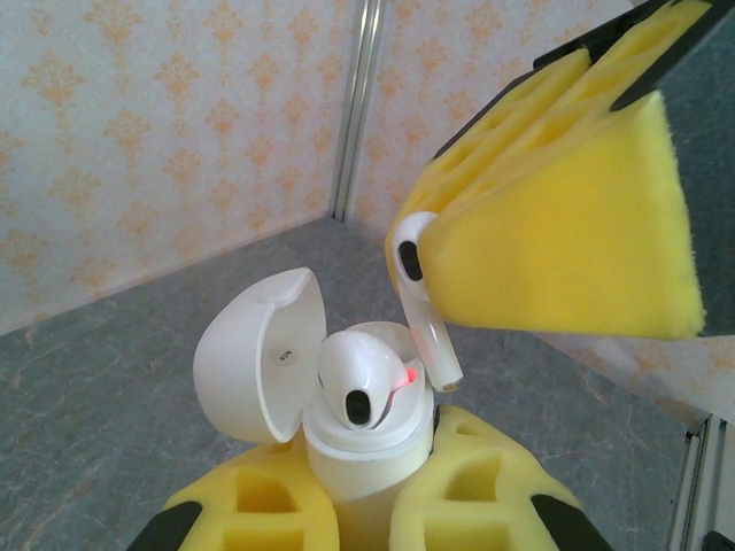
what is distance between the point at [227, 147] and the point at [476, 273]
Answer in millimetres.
691 millimetres
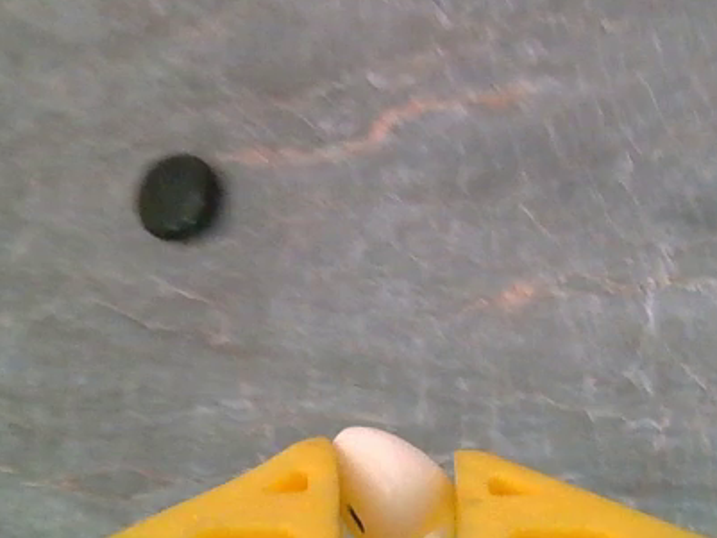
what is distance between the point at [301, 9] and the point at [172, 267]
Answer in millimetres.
164 millimetres
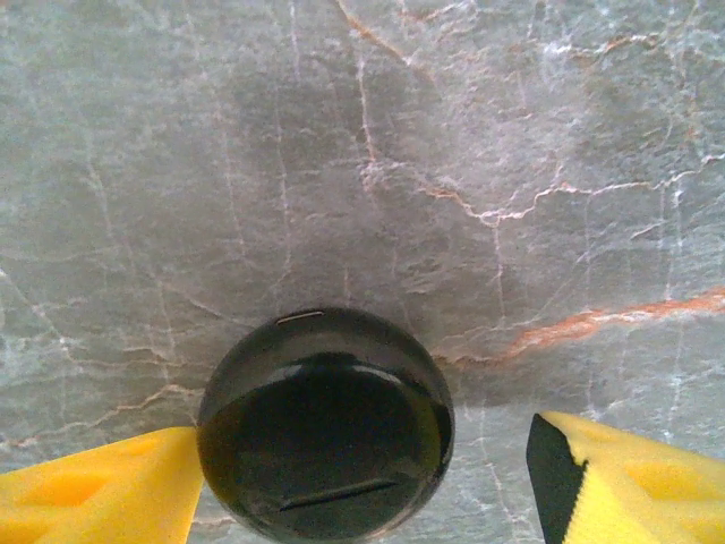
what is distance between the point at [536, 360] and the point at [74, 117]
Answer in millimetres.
104 millimetres
